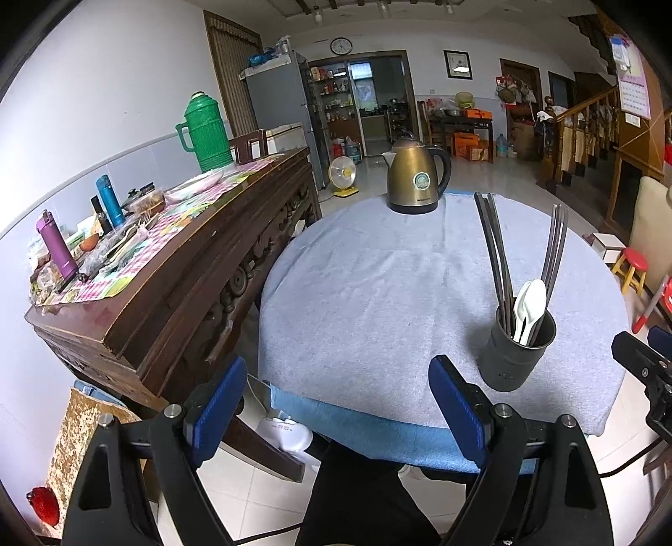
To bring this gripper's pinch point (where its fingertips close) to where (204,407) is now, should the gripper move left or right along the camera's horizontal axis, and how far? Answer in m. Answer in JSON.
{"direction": "left", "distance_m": 0.044}

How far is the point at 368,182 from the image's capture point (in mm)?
2892

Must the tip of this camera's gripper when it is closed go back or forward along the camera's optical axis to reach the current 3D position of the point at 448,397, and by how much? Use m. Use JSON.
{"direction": "back", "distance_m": 0.043}

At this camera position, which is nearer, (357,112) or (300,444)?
(300,444)

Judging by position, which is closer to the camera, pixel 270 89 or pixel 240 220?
pixel 240 220

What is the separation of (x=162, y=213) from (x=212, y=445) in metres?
0.689

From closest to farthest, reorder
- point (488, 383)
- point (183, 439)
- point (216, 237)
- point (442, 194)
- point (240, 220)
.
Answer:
point (183, 439)
point (488, 383)
point (216, 237)
point (240, 220)
point (442, 194)

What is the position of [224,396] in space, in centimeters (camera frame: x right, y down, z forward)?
(-4.2, 4.1, 8.6)

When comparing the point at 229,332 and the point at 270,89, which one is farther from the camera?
the point at 270,89

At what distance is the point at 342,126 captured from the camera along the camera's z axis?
3844mm

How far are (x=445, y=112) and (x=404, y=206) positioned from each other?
12.032ft

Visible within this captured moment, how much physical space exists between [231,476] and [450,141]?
476.9 cm

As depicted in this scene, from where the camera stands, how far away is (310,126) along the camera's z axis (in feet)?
7.962

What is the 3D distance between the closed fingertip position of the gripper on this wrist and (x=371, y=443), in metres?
0.200

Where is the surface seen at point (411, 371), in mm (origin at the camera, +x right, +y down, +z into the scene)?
(104, 112, 326)

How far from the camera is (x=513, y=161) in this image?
10.362ft

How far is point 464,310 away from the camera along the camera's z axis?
0.389 meters

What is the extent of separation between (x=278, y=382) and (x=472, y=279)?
38.7cm

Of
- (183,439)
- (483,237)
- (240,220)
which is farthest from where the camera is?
(483,237)

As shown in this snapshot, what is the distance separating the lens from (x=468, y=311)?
38.5cm

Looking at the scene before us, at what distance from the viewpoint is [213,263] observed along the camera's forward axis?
1.300 ft

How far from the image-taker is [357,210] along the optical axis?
774mm

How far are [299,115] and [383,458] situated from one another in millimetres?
2993

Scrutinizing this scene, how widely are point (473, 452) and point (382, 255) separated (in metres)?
0.511

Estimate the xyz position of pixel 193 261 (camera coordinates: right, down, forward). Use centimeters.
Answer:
(-21.1, -4.1, 34.3)

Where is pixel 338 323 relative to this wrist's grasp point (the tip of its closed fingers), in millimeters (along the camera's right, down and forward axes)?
(6, 23, 291)

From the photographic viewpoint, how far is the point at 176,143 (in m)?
1.336
